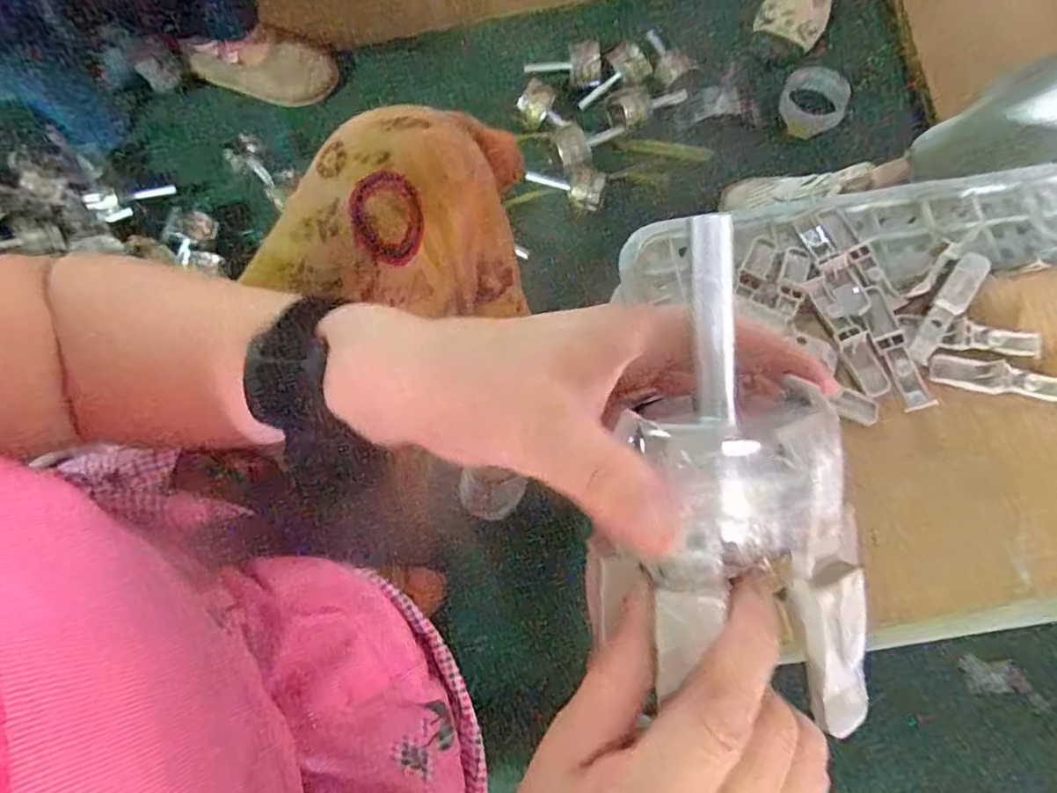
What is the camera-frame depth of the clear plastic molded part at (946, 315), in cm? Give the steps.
Edges: (983, 255), (914, 360)
True span parallel to the image plane ≈ 9.0 cm
Span in pixels = √((983 − 914)² + (360 − 255)²) = 126 px
Focal length ≈ 620 px
Distance = focal length × true span / span in pixels = 620 × 9.0 / 126 = 44.3 cm
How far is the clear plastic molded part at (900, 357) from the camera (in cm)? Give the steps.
Edges: (865, 288), (922, 409)
True span parallel to the image plane ≈ 9.5 cm
Span in pixels = √((922 − 865)² + (409 − 288)²) = 134 px
Distance = focal length × true span / span in pixels = 620 × 9.5 / 134 = 44.0 cm
